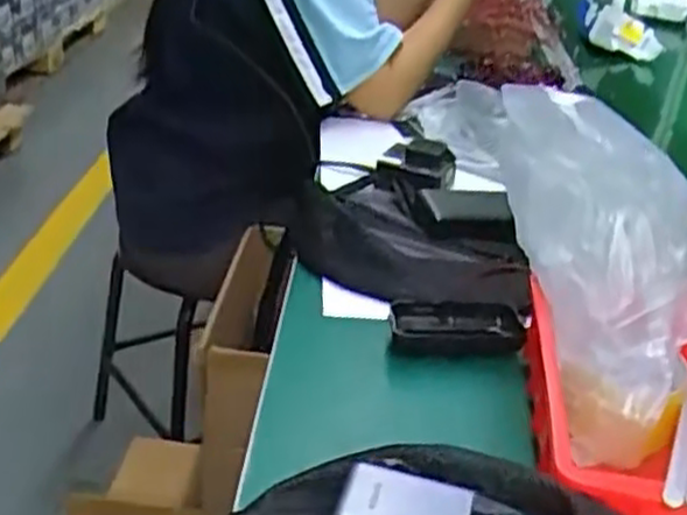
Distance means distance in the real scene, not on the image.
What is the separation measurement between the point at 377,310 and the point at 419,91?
1.840 feet

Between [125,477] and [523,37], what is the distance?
37.47 inches

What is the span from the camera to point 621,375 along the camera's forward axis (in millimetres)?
570

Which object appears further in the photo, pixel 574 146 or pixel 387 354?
pixel 387 354

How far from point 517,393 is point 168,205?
2.423ft

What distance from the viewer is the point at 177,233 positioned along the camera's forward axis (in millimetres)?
1301

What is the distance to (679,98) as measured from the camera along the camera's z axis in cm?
206.3

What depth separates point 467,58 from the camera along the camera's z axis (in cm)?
131.5

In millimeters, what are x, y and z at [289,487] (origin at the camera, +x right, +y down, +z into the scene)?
(-32, 140, 531)

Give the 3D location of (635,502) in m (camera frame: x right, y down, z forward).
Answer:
(0.160, 0.135, 0.471)

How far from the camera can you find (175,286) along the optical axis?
137.6cm

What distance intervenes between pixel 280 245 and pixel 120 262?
473 millimetres

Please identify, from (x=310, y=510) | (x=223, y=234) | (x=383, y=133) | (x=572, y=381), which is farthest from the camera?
(x=223, y=234)

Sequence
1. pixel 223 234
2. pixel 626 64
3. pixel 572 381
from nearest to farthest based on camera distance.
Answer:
pixel 572 381, pixel 223 234, pixel 626 64

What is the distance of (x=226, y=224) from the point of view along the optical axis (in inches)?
49.50

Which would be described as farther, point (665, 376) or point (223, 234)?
point (223, 234)

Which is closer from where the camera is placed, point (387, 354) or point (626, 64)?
point (387, 354)

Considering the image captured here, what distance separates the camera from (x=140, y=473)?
137.1cm

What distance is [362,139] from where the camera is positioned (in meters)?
1.070

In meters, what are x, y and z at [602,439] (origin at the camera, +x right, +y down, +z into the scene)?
(0.169, 0.119, 0.559)

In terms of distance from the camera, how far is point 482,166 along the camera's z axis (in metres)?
0.996

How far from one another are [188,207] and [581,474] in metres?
0.873

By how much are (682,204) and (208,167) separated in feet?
2.548
